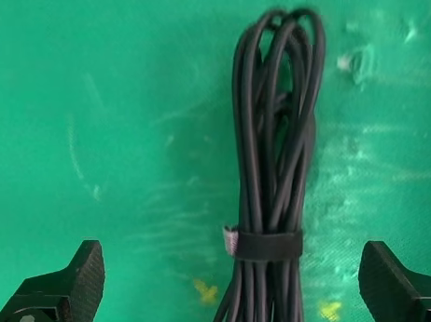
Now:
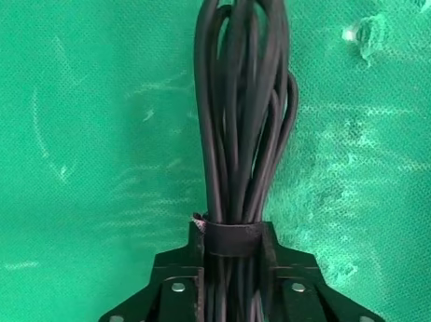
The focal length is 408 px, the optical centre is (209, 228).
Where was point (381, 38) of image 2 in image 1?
[370, 66]
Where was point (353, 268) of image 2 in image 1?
[357, 269]
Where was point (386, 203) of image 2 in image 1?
[383, 209]
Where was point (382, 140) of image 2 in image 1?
[377, 153]
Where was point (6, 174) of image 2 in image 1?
[46, 194]
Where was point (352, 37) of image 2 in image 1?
[345, 66]
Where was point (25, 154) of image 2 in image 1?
[63, 176]
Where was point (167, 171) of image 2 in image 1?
[187, 188]
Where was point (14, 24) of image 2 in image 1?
[52, 66]
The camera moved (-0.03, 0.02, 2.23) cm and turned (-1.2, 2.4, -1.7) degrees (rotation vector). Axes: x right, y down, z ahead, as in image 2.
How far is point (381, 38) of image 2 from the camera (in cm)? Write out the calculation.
Match in image 1: (370, 66)
Lens distortion: small
Corrected for the turn = (370, 66) rotated by (1.2, -2.4, 1.7) degrees = (357, 63)
Shift in y = 63 - 38 = 25 px
Pixels from centre = 63 - 228 = -165 px
Depth = (focal length * move down - pixels from centre * move ahead) / shift = (408 * 0.02 - (-165) * 2.23) / 25 = (8.16 - (-367.95)) / 25 = 376.11 / 25 = 15.0 cm
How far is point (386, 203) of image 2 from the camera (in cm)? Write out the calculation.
Match in image 1: (383, 209)
Lens distortion: small
Corrected for the turn = (383, 209) rotated by (1.2, -2.4, 1.7) degrees = (364, 206)
Shift in x = 364 - 386 = -22 px
Pixels from centre = 364 - 209 = 155 px
Depth = (focal length * move right - pixels from centre * move ahead) / shift = (408 * (-0.03) - 155 * 2.23) / (-22) = (-12.24 - 345.65) / (-22) = -357.89 / (-22) = 16.3 cm
